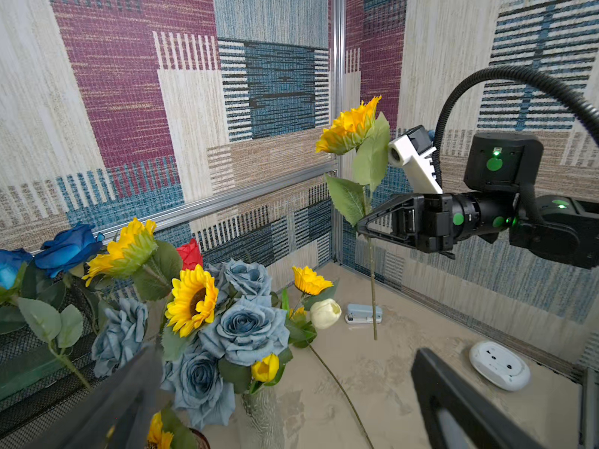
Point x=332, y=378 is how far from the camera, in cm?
around 61.3 cm
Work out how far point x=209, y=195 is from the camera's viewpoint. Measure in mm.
around 643 mm
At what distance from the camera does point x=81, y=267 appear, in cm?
around 29.6 cm
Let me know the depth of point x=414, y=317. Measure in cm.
around 76.8 cm
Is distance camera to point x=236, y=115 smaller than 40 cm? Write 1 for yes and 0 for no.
0
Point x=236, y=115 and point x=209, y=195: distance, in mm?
around 202 mm
